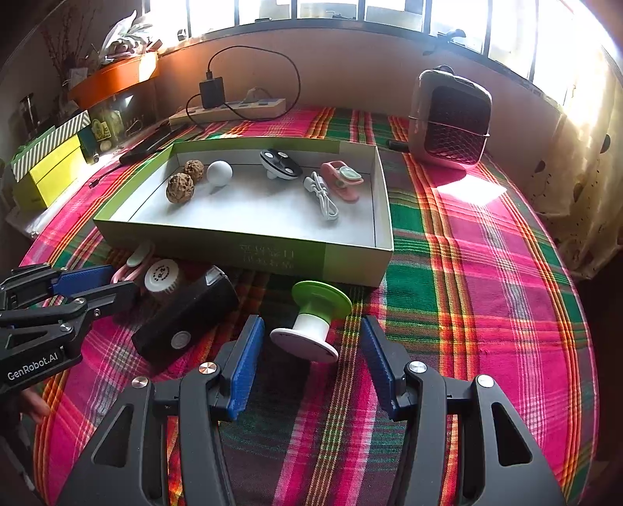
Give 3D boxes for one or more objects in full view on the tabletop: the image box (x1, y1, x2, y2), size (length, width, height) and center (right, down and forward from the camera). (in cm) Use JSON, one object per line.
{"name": "green and white spool", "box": [271, 281, 352, 363], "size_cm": [3.3, 3.2, 3.0], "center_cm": [0.1, 3.8, 11.7]}

